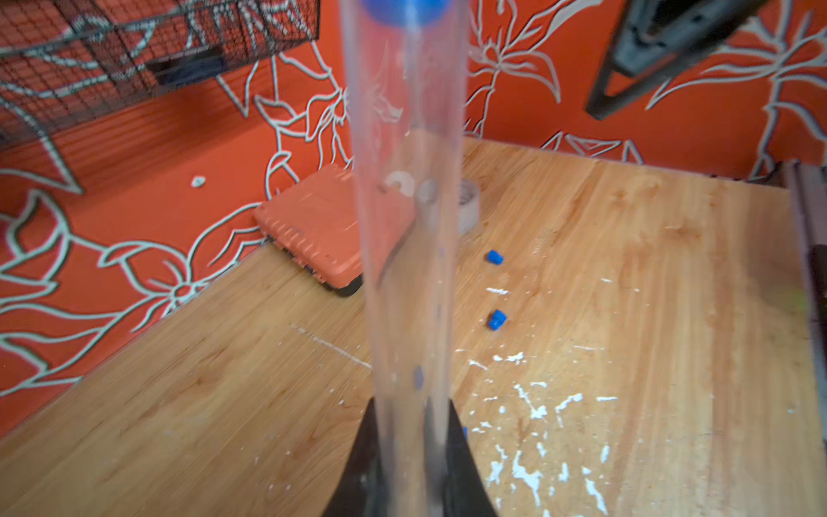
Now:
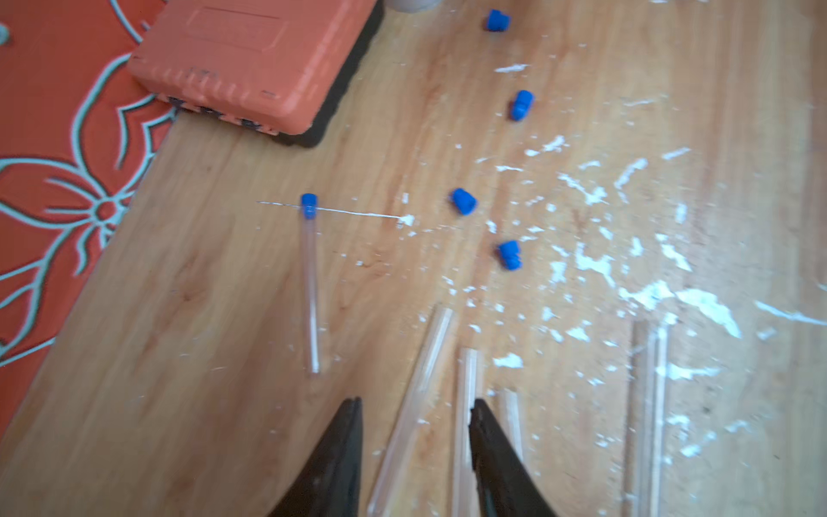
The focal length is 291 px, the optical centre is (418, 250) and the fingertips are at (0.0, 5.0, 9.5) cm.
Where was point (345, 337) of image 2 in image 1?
[303, 468]
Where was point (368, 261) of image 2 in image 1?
[348, 403]
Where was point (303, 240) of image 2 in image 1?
[307, 366]
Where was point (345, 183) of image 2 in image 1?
[356, 332]
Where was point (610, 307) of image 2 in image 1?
out of view
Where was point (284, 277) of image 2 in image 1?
[279, 392]
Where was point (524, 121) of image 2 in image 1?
[497, 332]
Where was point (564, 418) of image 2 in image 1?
out of view
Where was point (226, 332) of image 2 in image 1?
[213, 424]
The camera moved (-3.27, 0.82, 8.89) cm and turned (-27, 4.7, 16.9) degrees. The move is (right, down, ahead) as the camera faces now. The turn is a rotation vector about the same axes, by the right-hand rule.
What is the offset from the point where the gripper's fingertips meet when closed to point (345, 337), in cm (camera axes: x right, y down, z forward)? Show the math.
Same point in image 1: (303, 468)
Lens distortion: small, but non-square pixels can throw off triangulation
Estimated depth ≈ 25.2 cm
Right of the camera ≈ -6.3 cm
Down from the camera ≈ 7.1 cm
Offset = (right, down, depth) - fingertips = (-6.3, 7.1, 25.2) - (0.0, 5.0, 9.5) = (-6.3, 2.1, 15.7) cm
Between the fingers? no
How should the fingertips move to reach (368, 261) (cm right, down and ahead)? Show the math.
Same point in image 1: (348, 403)
Lens distortion: small, but non-square pixels can throw off triangulation
Estimated depth ≈ 26.6 cm
Right of the camera = (x - centre x) · depth / focal length = (368 - 418) · 26.6 / 291 = -4.6 cm
Down from the camera = (y - centre y) · depth / focal length = (261 - 250) · 26.6 / 291 = 1.0 cm
Offset = (right, down, depth) - fingertips = (-4.6, 1.0, 26.6) - (0.0, 5.0, 9.5) = (-4.6, -4.0, 17.1) cm
Between the fingers? no
